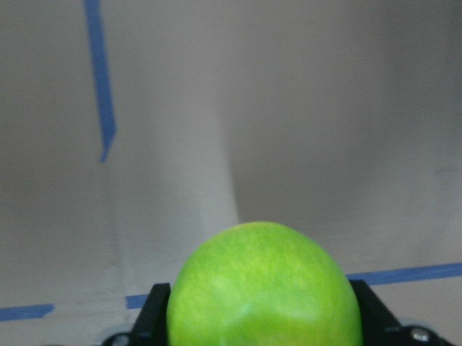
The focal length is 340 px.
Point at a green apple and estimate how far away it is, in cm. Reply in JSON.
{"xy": [258, 285], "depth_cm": 12.8}
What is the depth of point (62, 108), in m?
0.212
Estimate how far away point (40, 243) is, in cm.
22.7
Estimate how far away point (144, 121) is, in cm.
21.3
